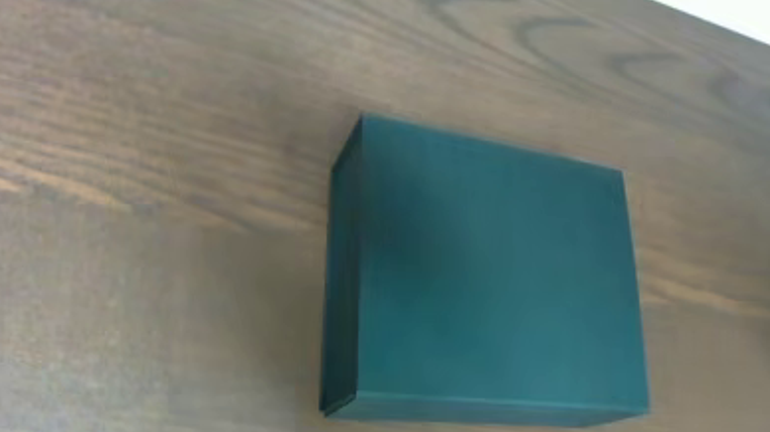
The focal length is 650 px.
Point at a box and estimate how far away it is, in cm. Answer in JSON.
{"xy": [485, 310], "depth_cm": 39.6}
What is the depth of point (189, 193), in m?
0.435
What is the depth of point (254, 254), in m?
0.441
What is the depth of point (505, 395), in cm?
38.7
